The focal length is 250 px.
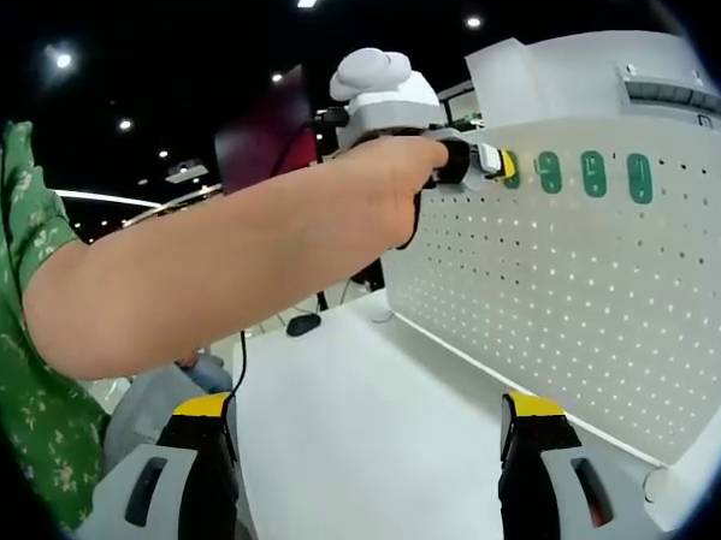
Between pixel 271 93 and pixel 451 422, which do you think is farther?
pixel 271 93

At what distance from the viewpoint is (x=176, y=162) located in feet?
11.629

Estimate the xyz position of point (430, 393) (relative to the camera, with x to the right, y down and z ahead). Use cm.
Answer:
(11.1, 19.9, 36.3)

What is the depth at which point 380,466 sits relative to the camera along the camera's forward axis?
0.255 metres

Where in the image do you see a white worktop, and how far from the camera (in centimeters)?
[377,451], 27.9 centimeters

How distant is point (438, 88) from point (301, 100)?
11.709 feet

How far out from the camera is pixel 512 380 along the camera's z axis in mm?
322

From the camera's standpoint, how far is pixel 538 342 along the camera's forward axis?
265 mm

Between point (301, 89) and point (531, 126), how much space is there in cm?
66.1

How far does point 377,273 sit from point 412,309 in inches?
90.08

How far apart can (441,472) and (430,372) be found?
0.655ft

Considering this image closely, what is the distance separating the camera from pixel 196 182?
4.686 meters

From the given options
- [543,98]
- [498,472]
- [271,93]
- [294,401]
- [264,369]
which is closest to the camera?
[498,472]

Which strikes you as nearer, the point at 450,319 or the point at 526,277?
the point at 526,277

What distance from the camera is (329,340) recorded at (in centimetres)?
58.4

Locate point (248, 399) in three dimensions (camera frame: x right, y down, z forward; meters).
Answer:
(-0.222, 0.252, 0.417)

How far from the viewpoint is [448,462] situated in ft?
0.774

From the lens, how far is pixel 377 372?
44.6cm
